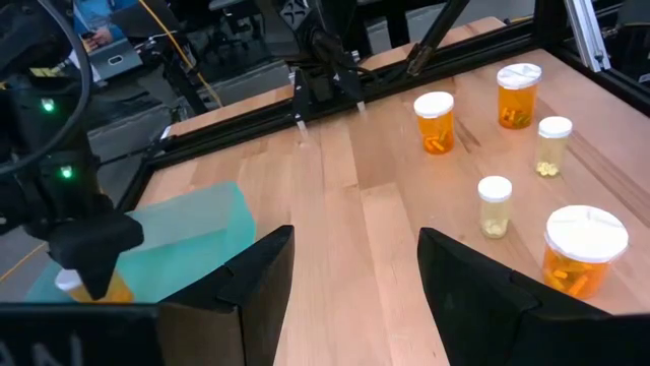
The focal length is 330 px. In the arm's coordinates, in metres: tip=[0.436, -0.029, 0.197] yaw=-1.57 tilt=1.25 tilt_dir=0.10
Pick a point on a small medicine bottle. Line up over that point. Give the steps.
Small medicine bottle: at (495, 186)
Spot straight below the gripper: below the picture
Gap right in the picture: about 0.099 m
Gap up in the picture: about 0.146 m
Picture right, in the arm's axes = (cos(yaw), sin(yaw)) = (cos(-1.57), sin(-1.57)) = (0.001, -1.000)
Picture up, in the arm's axes = (-sin(yaw), cos(yaw)) = (1.000, 0.001)
Move = gap right * picture right + gap up * picture up = 0.099 * (0.001, -1.000) + 0.146 * (1.000, 0.001) = (0.146, -0.099) m
Target = tip + move = (0.436, -0.029) + (0.146, -0.099) = (0.582, -0.128) m
Length of the move = sqrt(0.146^2 + (-0.099)^2) = 0.176 m
Already lined up (within 0.02 m)? 0.176 >= 0.02, so no
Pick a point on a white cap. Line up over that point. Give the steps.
White cap: at (587, 237)
Spot straight below the gripper: below the picture
Gap right in the picture: about 0.134 m
Gap up in the picture: about 0.078 m
Picture right, in the arm's axes = (cos(yaw), sin(yaw)) = (cos(-1.57), sin(-1.57)) = (0.001, -1.000)
Picture up, in the arm's axes = (-sin(yaw), cos(yaw)) = (1.000, 0.001)
Move = gap right * picture right + gap up * picture up = 0.134 * (0.001, -1.000) + 0.078 * (1.000, 0.001) = (0.078, -0.134) m
Target = tip + move = (0.436, -0.029) + (0.078, -0.134) = (0.514, -0.163) m
Length of the move = sqrt(0.078^2 + (-0.134)^2) = 0.155 m
Already lined up (within 0.02 m)? 0.155 >= 0.02, so no
